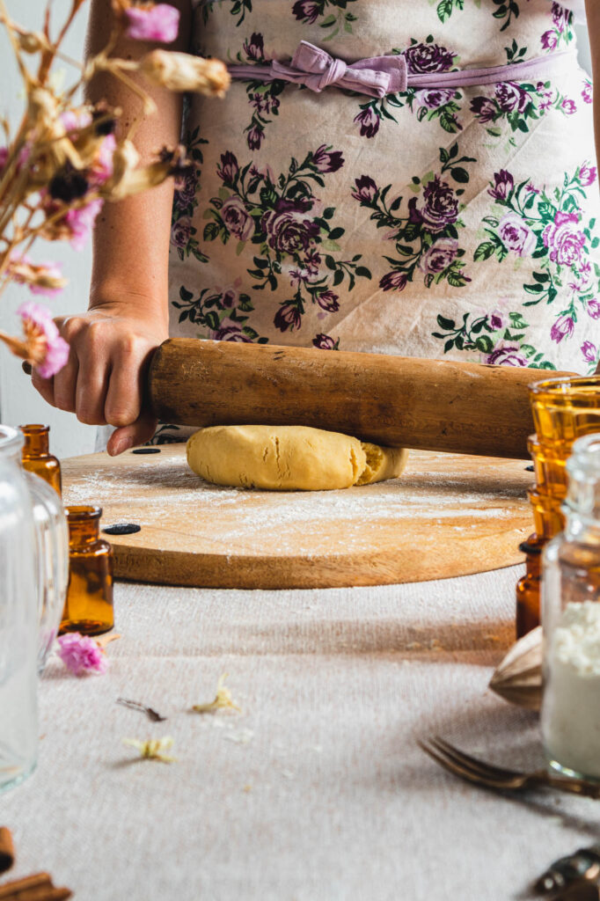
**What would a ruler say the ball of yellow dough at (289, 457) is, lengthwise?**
6.6 in

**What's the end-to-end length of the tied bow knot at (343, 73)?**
4.6 in

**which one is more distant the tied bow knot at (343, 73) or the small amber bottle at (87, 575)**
the tied bow knot

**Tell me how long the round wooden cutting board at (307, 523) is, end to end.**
12.5 in

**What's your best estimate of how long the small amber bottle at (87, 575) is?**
2.8 in

